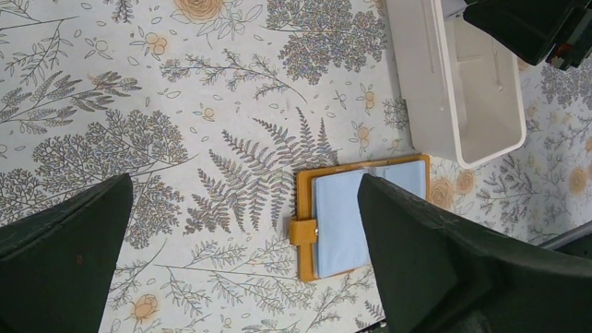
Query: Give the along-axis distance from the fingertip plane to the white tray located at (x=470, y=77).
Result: 23.5 centimetres ahead.
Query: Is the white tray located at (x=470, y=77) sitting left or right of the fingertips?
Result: Right, as far as I can tell.
